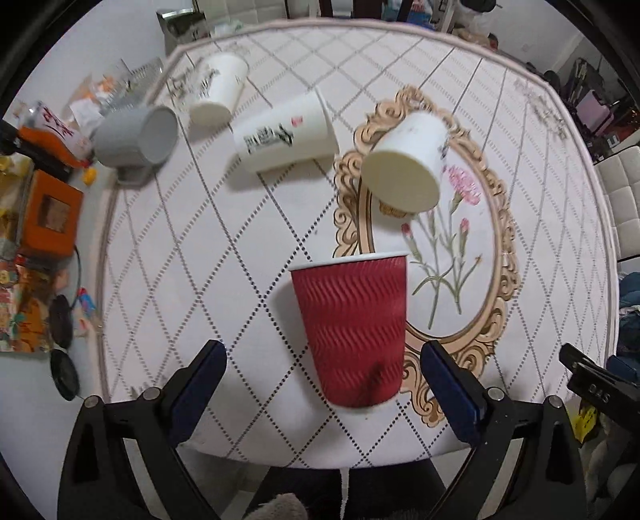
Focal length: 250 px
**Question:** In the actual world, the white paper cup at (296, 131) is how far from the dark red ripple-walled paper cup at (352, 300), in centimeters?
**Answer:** 15 centimeters

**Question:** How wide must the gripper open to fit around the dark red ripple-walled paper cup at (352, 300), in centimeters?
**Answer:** 7 centimeters

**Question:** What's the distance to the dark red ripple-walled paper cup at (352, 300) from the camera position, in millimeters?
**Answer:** 148 millimeters

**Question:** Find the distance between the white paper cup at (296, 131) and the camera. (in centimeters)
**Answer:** 19 centimeters

